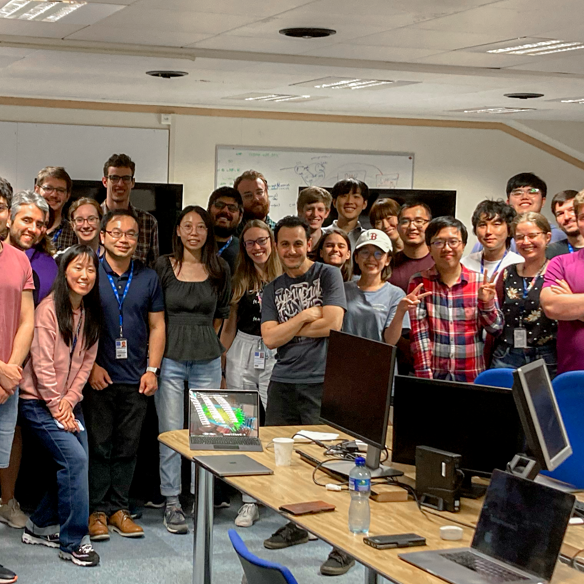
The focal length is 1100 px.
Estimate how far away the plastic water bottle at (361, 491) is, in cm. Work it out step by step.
Endpoints: (359, 456), (359, 535)
Real size ≈ 24.1 cm
Size in the image = 535 − 456 = 79 px
Depth = focal length × real size ÷ size in the image = 1100 × 24.1 ÷ 79 = 335.6 cm
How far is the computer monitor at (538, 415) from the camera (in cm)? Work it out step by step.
Endpoints: (524, 364), (555, 468)
Real size ≈ 32.4 cm
Size in the image = √((555 − 524)² + (468 − 364)²) = 109 px
Depth = focal length × real size ÷ size in the image = 1100 × 32.4 ÷ 109 = 327.0 cm
